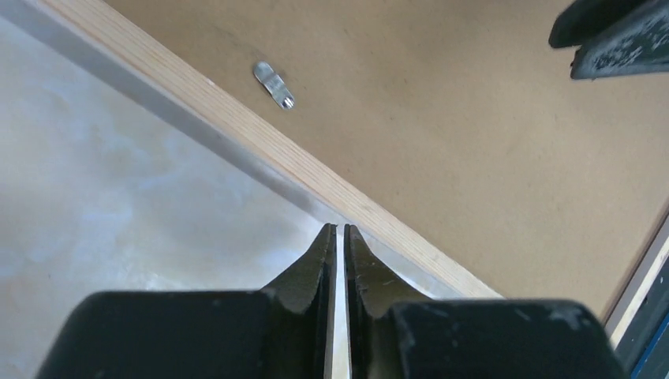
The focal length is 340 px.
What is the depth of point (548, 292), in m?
0.251
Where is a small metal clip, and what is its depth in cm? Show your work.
Position in the image: (268, 76)
Endpoints: (256, 63), (292, 106)
Span in pixels = sqrt((292 - 256)^2 + (106 - 63)^2) = 56 px
Actual span: about 2.4 cm
Distance from the camera = focal length * actual span / span in pixels = 340 * 2.4 / 56 = 14.6 cm
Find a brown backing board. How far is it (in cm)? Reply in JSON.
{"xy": [510, 157], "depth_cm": 21.4}
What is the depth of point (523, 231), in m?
0.228
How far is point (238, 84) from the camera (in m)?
0.145
